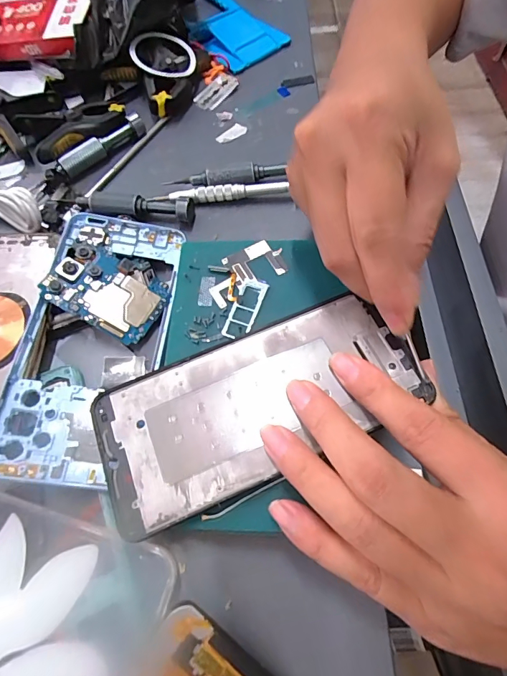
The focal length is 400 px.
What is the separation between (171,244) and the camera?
27.1 centimetres

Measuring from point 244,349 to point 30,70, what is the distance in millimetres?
330

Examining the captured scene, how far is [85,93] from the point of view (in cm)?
35.5

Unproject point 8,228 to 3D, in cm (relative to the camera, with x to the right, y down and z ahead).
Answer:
(-17.8, -8.0, 29.5)

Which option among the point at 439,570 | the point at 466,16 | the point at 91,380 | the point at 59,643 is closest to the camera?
the point at 439,570

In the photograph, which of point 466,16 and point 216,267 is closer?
point 216,267

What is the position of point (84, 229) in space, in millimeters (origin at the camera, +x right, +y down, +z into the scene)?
(-110, -71, 263)

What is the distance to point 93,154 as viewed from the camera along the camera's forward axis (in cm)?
30.9

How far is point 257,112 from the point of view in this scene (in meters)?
0.335

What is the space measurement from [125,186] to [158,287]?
0.317 ft

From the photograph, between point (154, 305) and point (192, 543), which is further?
point (154, 305)

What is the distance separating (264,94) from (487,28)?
0.180 metres

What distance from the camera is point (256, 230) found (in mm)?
294

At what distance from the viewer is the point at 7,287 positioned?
24.9 centimetres

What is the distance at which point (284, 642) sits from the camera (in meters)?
0.178

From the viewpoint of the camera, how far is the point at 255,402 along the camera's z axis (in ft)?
0.671

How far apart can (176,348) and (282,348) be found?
59mm

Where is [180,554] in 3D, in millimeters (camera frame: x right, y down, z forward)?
(-35, 103, 196)

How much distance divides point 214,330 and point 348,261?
0.083 meters

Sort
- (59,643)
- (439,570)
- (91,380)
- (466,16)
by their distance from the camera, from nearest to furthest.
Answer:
(439,570) < (59,643) < (91,380) < (466,16)

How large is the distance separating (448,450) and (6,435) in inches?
8.21

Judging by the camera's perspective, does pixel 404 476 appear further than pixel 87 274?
No

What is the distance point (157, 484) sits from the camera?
0.625 ft
